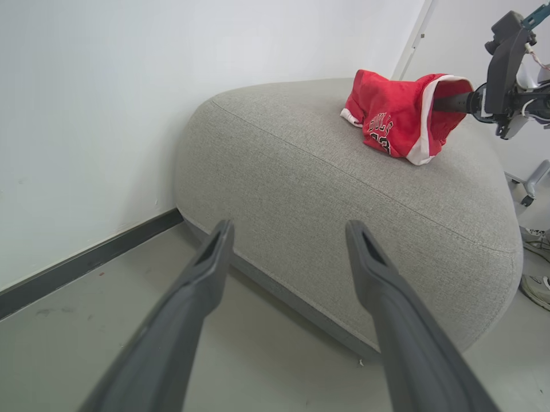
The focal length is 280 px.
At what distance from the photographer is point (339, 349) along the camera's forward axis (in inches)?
20.29

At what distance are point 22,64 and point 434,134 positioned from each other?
50.4cm

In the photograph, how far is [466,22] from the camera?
1.363 metres

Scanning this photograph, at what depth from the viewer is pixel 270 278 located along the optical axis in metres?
0.474

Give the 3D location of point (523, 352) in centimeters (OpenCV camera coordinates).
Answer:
(61.3, 36.1, 60.5)

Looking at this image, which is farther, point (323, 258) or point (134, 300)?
point (134, 300)

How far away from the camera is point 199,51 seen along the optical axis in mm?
476

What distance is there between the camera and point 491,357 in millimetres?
577

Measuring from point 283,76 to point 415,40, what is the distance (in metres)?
1.272

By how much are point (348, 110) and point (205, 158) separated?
0.240 m

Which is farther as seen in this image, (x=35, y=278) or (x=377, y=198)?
(x=35, y=278)

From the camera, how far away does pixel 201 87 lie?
20.49 inches

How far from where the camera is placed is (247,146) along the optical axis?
414 mm

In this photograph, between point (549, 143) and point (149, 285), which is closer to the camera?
point (149, 285)

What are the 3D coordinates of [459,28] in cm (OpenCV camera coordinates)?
(96.3, -93.1, 139.3)

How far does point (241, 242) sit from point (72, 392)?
0.315 metres

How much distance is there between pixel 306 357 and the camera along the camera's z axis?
492 millimetres
